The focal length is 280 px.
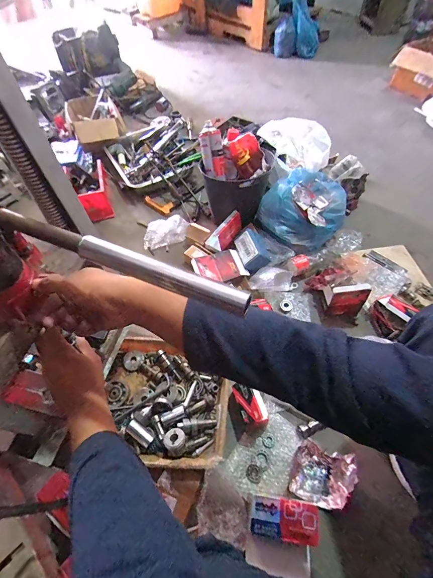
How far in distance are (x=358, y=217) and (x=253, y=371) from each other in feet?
3.372

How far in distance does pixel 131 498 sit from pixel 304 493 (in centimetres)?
45.4

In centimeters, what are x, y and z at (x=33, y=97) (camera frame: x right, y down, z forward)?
(-92.0, -96.5, 142.4)

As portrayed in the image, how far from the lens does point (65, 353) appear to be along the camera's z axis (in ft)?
1.419

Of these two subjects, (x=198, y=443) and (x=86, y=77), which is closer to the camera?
(x=198, y=443)

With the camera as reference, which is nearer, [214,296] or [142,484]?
[214,296]

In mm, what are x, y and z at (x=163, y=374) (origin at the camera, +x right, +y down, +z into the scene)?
(-137, 220, 730)

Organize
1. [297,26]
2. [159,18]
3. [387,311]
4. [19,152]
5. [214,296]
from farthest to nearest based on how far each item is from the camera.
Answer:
1. [159,18]
2. [297,26]
3. [387,311]
4. [19,152]
5. [214,296]

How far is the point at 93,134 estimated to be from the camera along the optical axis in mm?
1232

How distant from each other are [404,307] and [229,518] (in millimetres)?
659

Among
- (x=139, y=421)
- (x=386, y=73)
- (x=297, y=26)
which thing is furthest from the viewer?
(x=297, y=26)

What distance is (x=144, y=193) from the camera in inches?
44.89

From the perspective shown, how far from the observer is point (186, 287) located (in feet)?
0.888

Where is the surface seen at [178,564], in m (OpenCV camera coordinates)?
(-0.037, 0.266, 0.273)

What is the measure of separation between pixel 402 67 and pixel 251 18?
100.3cm

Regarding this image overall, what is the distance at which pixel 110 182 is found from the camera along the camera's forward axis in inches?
46.42

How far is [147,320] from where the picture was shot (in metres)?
0.358

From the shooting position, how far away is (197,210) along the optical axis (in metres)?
1.103

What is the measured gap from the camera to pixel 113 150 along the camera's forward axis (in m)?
1.235

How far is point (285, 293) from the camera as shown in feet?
2.927

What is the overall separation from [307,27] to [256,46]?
13.40 inches

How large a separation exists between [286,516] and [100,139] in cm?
145.3
